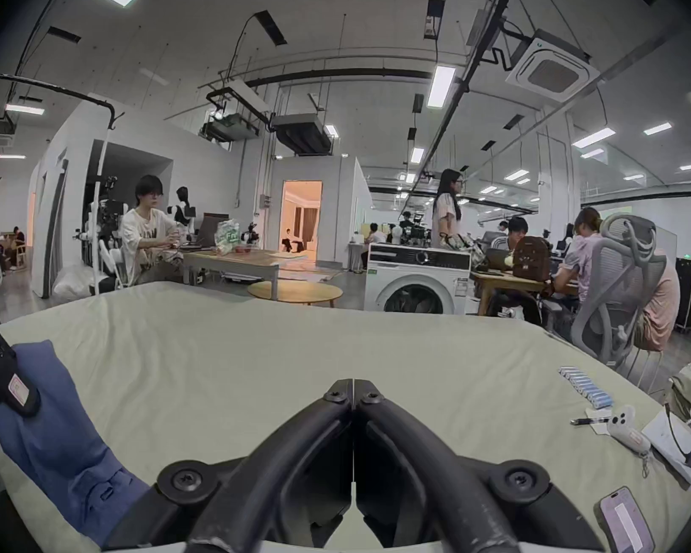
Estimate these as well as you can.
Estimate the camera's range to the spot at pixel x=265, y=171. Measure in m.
5.8
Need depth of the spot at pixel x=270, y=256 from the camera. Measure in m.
1.3
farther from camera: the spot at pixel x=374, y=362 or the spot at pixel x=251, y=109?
spot at pixel x=251, y=109
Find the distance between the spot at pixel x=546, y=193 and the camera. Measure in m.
4.5
